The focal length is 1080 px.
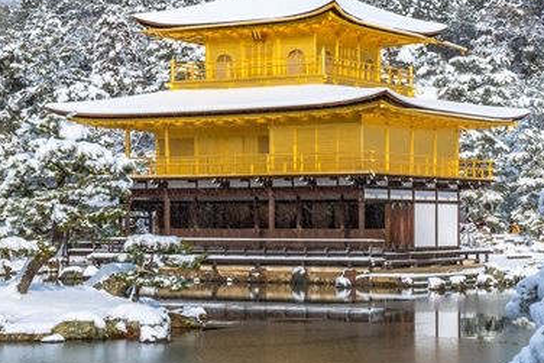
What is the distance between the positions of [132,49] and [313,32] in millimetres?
21317

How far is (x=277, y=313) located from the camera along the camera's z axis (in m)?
25.6

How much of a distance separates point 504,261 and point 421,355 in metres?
18.4

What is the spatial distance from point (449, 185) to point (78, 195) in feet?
59.2

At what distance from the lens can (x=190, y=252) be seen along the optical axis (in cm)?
2436

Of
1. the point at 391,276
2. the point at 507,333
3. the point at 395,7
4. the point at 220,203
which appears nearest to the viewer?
the point at 507,333

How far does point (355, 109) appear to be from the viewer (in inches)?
1336

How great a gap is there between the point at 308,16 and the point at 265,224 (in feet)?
24.0

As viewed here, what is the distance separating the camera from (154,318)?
21.0 meters

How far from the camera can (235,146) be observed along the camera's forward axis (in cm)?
3846

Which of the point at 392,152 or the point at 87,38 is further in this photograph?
the point at 87,38

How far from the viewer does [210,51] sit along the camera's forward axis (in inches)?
1624

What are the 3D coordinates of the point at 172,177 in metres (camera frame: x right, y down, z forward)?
(-3.33, -0.15, 36.74)

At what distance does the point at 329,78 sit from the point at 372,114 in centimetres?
338

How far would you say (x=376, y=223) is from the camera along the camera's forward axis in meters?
36.2

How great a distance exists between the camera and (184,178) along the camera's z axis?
3672cm

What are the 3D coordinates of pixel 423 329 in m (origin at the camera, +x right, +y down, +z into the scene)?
(3.16, 3.08, 22.50)

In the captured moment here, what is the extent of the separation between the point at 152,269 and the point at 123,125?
51.9 ft

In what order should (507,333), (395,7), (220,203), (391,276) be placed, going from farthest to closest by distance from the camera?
(395,7) > (220,203) > (391,276) > (507,333)

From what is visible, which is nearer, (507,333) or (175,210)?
(507,333)

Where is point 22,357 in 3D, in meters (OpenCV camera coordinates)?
(-4.23, 3.00, 18.69)

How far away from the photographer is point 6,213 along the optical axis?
2277 cm

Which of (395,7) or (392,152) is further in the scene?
(395,7)
